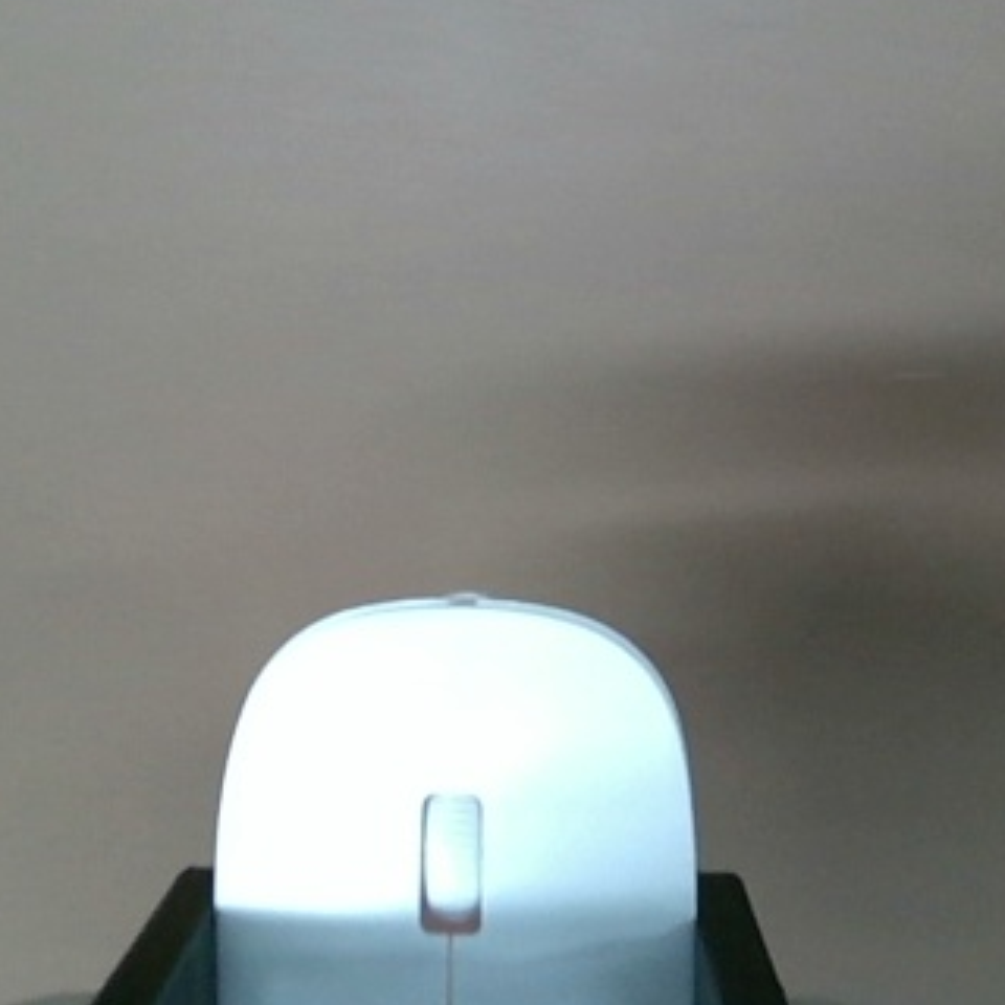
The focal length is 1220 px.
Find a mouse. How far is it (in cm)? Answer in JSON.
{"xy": [456, 858], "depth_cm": 14.3}
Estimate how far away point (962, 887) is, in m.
0.32
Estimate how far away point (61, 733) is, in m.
0.35
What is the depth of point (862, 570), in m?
0.30
